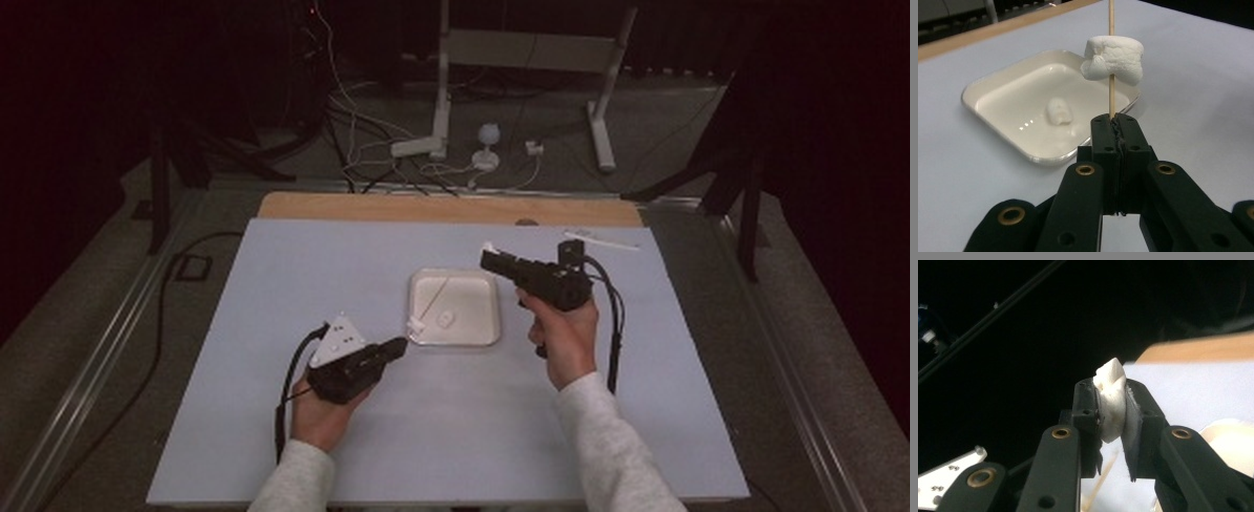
How far is the white marshmallow at pixel x=1114, y=59 from where the picture was taken? -> 13.5 cm.
Which lies at the greater depth: the surface at x=958, y=159 or the surface at x=1153, y=162? -> The surface at x=958, y=159.
How far into the scene is the surface at x=958, y=49, counting from the camera? -> 34.3 cm.
So is the surface at x=952, y=56 further from the camera than 16 cm, would you say? True or false? -> True.
More than 10 cm between the camera and the surface at x=1066, y=120? True or false? -> True.
